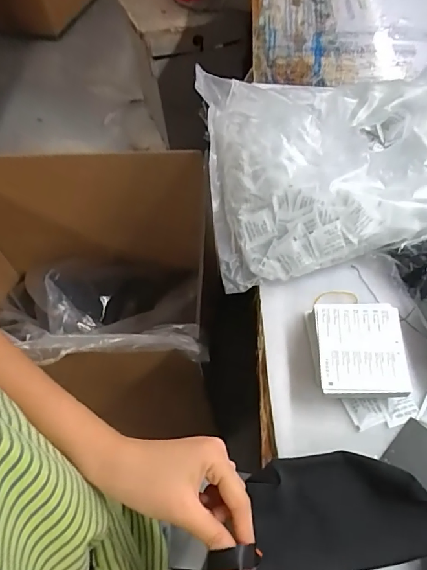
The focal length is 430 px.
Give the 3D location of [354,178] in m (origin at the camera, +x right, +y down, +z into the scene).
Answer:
(0.180, -0.133, 0.550)

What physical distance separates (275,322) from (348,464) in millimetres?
200

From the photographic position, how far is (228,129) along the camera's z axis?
656mm

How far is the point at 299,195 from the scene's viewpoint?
55.3 cm

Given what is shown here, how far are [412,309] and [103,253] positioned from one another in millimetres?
854

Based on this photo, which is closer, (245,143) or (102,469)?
(102,469)

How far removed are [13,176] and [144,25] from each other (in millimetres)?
956

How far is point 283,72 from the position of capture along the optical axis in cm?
88.5

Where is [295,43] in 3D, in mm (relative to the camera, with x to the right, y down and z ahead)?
(176, -498, 948)

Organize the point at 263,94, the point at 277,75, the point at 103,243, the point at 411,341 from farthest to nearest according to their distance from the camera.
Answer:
the point at 103,243 → the point at 277,75 → the point at 263,94 → the point at 411,341

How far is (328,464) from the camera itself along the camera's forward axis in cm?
36.6

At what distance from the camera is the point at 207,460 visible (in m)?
0.302

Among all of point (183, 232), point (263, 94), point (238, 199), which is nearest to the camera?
point (238, 199)

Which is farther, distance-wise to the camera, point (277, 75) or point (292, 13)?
point (292, 13)

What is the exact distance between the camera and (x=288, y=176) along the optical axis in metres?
0.563

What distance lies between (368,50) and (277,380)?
0.800 meters

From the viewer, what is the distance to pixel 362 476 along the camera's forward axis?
1.193ft

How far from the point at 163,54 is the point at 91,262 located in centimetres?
94.5

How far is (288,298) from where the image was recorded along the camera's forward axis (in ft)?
1.783

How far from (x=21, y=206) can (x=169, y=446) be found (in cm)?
96.1

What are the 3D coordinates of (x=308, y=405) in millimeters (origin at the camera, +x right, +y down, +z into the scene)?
(104, 133, 456)

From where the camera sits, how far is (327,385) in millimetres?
423

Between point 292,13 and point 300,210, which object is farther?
point 292,13
